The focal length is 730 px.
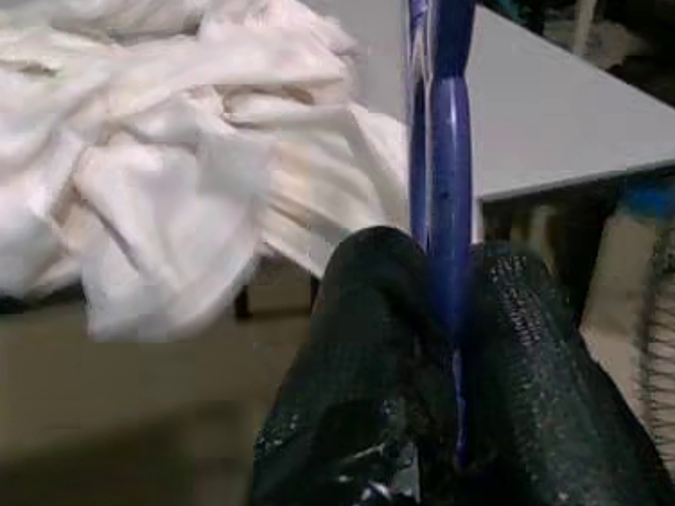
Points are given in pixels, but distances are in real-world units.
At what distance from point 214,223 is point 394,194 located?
87 mm

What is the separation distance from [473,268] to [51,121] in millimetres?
326

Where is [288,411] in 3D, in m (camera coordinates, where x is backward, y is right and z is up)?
(-0.067, -0.004, -0.014)

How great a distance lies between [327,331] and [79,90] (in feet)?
1.131

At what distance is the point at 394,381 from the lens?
6.5 centimetres

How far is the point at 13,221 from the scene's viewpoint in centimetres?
32.0

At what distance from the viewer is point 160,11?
57.8 centimetres

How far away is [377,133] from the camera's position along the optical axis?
14.47 inches

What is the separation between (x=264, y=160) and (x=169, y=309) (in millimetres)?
83

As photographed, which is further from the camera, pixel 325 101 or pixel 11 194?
pixel 325 101

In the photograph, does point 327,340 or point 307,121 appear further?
point 307,121

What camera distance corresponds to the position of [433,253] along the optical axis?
0.083 meters

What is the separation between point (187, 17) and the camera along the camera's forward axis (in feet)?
1.908

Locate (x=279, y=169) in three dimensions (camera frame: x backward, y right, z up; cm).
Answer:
(-36.0, -2.9, 4.1)

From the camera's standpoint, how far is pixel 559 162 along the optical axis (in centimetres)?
45.4

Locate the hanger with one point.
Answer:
(442, 40)

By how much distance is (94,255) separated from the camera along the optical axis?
33.0 cm
